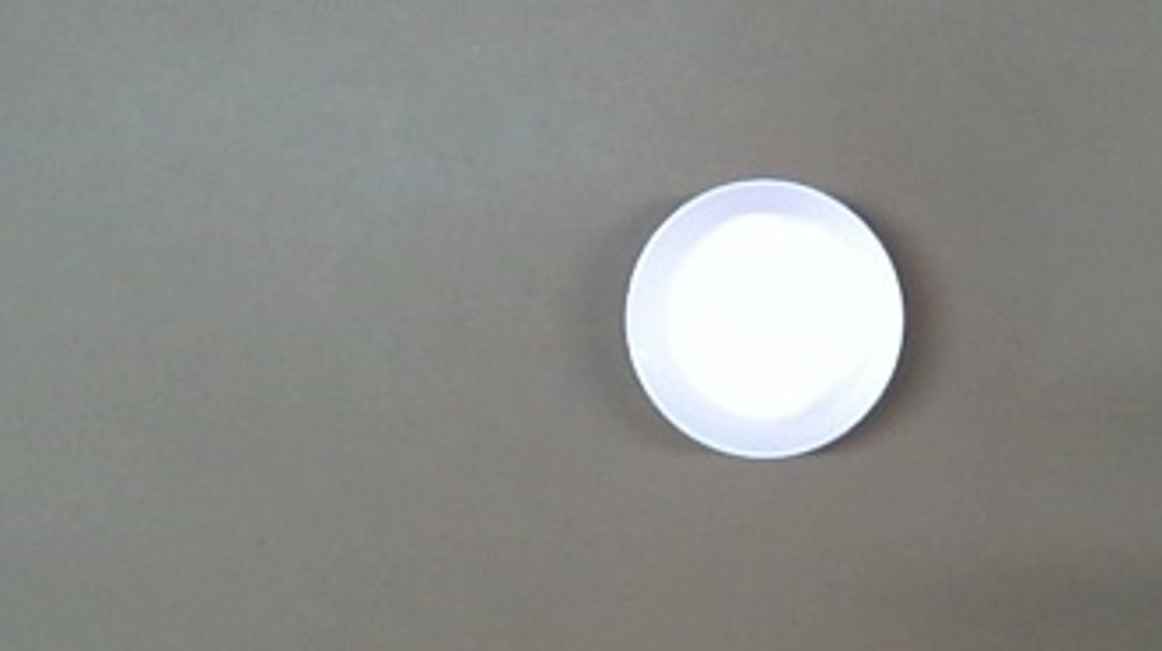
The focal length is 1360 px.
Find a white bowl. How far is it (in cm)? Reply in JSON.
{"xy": [764, 323], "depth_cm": 62.8}
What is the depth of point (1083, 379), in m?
0.624
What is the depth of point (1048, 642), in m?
0.640
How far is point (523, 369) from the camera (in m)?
0.642
